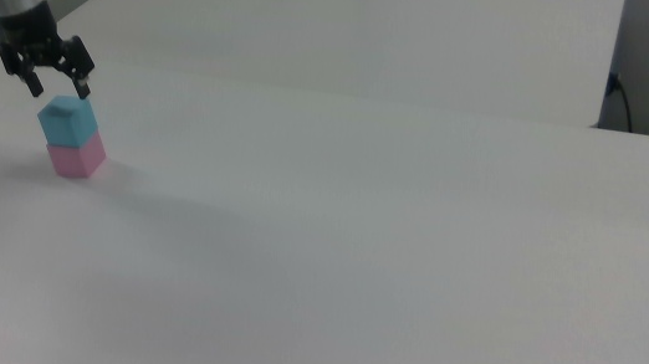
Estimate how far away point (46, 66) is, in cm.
115.2
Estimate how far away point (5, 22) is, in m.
1.086
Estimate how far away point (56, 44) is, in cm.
112.4
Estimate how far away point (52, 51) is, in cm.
112.6
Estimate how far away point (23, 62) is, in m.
1.157
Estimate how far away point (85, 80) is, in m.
1.161
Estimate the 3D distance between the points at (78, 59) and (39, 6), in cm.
9.4
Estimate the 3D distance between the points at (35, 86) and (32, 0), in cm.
18.2
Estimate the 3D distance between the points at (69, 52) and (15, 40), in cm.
7.8
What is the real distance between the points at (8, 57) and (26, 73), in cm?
3.7
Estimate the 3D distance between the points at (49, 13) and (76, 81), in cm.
11.1
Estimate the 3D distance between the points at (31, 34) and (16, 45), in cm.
3.2
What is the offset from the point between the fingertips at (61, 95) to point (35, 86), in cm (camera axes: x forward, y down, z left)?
0.7, -1.4, 4.3
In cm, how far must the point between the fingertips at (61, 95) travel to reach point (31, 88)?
4.9
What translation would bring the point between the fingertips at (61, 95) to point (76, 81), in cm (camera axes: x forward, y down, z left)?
-4.6, -1.9, -3.4
